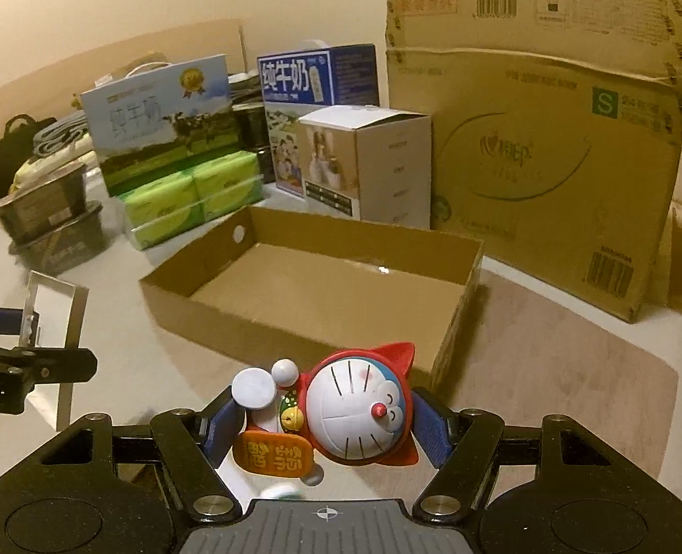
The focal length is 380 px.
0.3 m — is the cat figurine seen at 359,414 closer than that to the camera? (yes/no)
Yes
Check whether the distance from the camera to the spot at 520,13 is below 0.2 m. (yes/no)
No
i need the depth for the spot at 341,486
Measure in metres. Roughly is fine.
0.26
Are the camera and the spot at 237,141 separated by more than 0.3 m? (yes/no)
Yes
